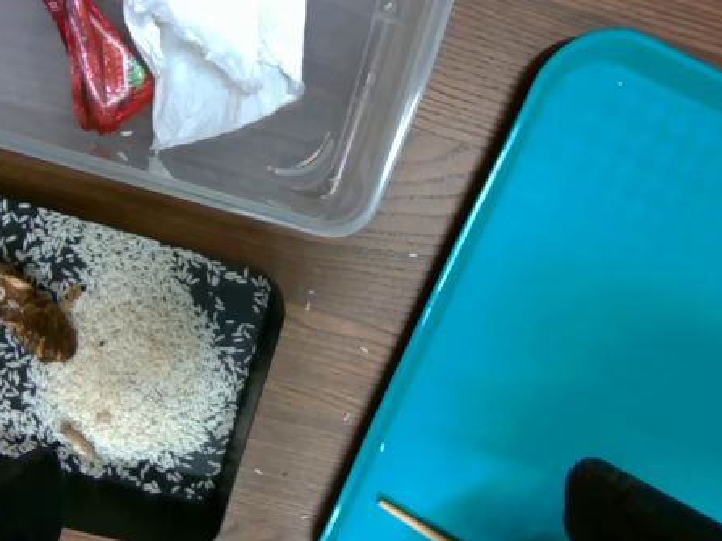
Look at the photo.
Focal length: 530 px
Operator: how far do my fingers have to go to hit the white napkin @ column 220, row 58, each way
Robot: left by 2.0 inches, up by 2.4 inches and forward by 8.7 inches
Operator: Quick one: is the red wrapper @ column 97, row 65 leftward of the tool tip?
Robot: yes
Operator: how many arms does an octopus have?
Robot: an octopus has eight arms.
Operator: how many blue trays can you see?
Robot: there is one blue tray.
Operator: Is the gap between the fingertips and the brown scrap @ column 25, row 310 smaller than 5 inches?
Robot: no
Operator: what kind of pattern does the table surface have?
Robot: it has a wood grain pattern with streaky lines.
Operator: What's the z-distance of the red wrapper @ column 97, row 65 from the camera?
Robot: 10.7 inches
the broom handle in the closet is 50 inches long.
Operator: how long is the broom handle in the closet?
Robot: the broom handle is 50 inches long.
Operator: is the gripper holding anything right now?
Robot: no, the gripper doesn't appear to be holding anything.
